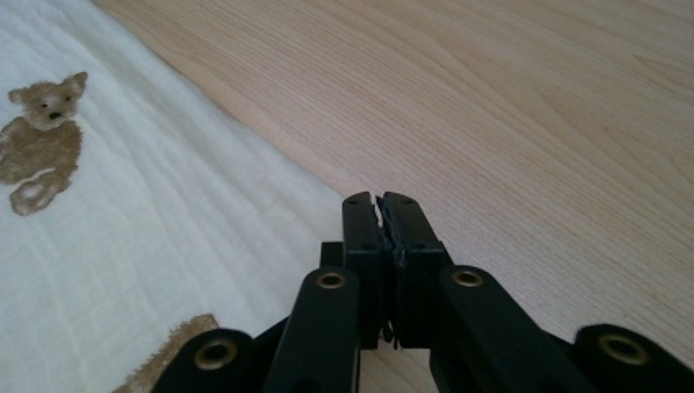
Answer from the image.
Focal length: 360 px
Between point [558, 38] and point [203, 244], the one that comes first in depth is point [203, 244].
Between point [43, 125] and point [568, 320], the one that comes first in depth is point [568, 320].
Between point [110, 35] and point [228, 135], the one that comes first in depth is point [228, 135].
